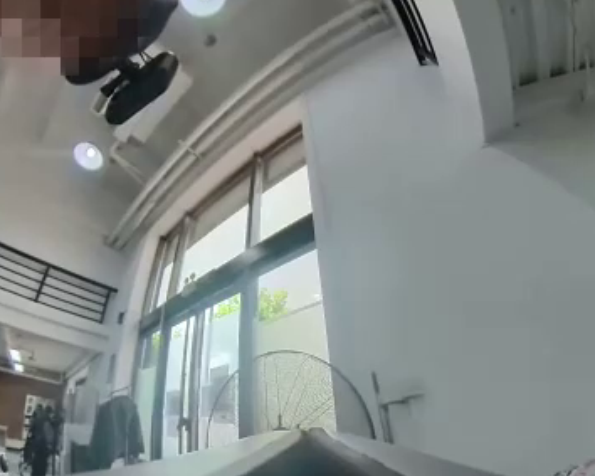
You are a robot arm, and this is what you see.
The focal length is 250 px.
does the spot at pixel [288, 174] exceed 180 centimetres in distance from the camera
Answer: yes
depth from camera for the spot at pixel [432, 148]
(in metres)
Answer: I'd estimate 1.57 metres.
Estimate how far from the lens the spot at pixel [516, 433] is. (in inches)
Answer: 22 inches.
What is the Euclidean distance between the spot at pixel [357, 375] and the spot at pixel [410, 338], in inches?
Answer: approx 13 inches
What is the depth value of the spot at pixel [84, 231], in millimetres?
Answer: The depth is 4537 millimetres.
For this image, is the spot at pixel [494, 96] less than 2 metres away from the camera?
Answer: yes
